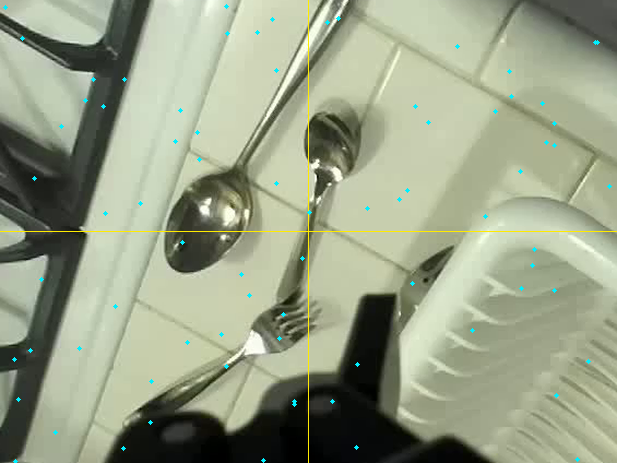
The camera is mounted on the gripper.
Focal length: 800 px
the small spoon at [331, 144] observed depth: 0.41 m.
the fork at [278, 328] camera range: 0.49 m.
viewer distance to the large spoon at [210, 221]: 0.46 m.
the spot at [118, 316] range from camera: 0.54 m.
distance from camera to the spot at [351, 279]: 0.46 m.
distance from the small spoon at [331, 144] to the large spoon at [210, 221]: 0.09 m.
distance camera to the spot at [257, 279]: 0.49 m.
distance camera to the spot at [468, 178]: 0.40 m.
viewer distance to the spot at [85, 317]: 0.56 m.
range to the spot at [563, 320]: 0.39 m.
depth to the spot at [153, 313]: 0.53 m.
